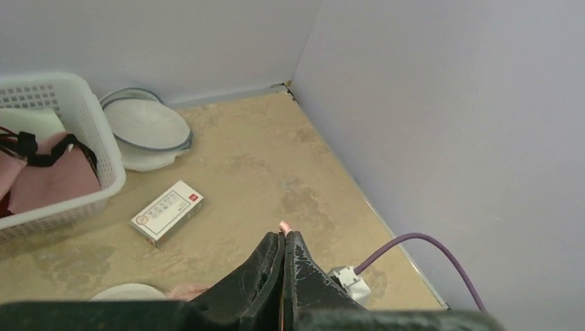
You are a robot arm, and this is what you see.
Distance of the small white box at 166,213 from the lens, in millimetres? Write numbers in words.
Five hundred seventy-eight millimetres.

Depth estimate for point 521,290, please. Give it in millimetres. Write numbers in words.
Five hundred seventy-one millimetres.

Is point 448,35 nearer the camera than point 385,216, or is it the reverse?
Point 448,35.

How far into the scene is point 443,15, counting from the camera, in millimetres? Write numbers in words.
Five hundred seventy-two millimetres.

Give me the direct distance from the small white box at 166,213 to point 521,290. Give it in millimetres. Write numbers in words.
Six hundred eight millimetres.

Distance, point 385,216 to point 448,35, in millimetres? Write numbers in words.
Three hundred ninety-one millimetres.

